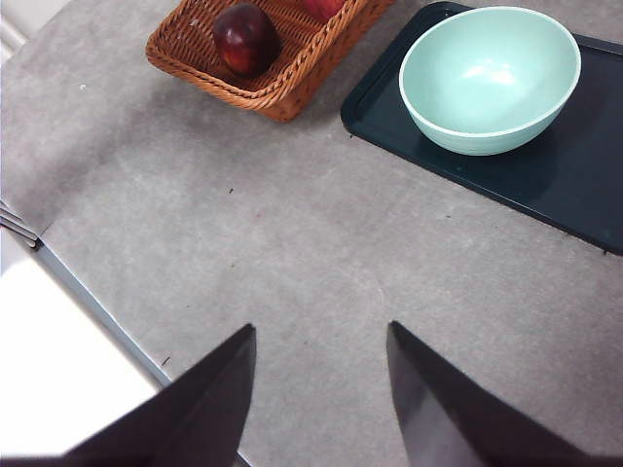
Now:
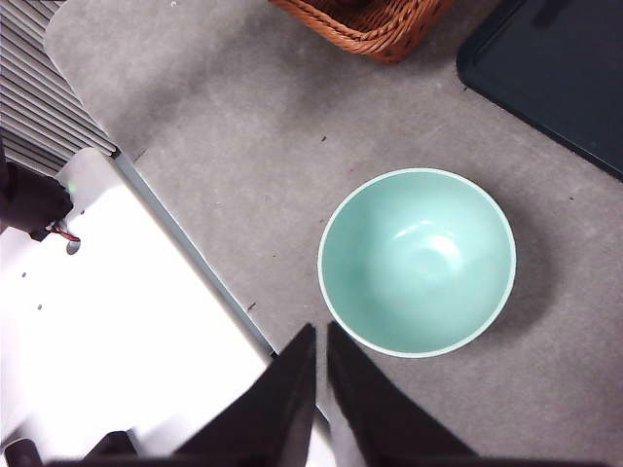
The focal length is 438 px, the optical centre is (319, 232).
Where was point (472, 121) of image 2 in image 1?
[360, 161]
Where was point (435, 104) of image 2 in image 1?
[327, 151]
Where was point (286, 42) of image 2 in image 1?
[191, 111]
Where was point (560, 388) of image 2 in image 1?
hidden
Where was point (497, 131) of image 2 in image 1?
[382, 168]
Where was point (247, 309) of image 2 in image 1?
[161, 365]
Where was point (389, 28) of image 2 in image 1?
[275, 86]
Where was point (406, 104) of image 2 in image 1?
[302, 153]
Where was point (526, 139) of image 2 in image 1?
[405, 172]
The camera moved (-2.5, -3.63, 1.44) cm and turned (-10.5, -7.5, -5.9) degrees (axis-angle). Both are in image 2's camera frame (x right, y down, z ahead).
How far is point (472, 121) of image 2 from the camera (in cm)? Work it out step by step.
In image 1: (360, 161)
Lens distortion: small
With the camera's turn undone = (360, 161) rotated by (10.5, 7.5, 5.9) degrees = (434, 81)
Shift in y = 81 - 121 = -40 px
Pixels from centre = 81 - 232 = -151 px
Depth = (focal length * move down - pixels from centre * move ahead) / shift = (438 * (-3.63) - (-151) * 1.44) / (-40) = (-1589.94 - (-217.44)) / (-40) = -1372.5 / (-40) = 34.3 cm
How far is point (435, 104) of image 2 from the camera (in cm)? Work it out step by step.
In image 1: (327, 151)
Lens distortion: small
With the camera's turn undone = (327, 151) rotated by (10.5, 7.5, 5.9) degrees = (400, 67)
Shift in y = 67 - 104 = -37 px
Pixels from centre = 67 - 232 = -165 px
Depth = (focal length * move down - pixels from centre * move ahead) / shift = (438 * (-3.63) - (-165) * 1.44) / (-37) = (-1589.94 - (-237.6)) / (-37) = -1352.34 / (-37) = 36.5 cm
